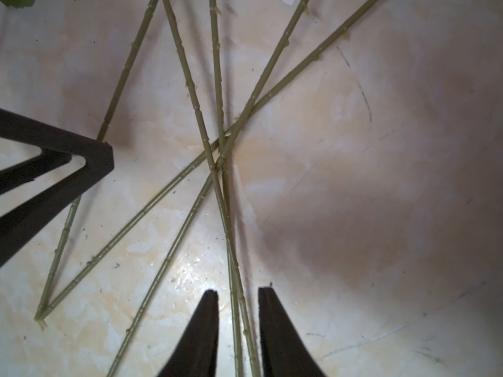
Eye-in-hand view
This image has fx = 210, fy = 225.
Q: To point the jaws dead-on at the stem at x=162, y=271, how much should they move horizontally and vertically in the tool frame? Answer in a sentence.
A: Move the gripper 5.2 centimetres to the left and 2.6 centimetres down.
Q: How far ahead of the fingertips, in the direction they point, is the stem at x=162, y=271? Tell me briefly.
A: Approx. 4.1 centimetres.
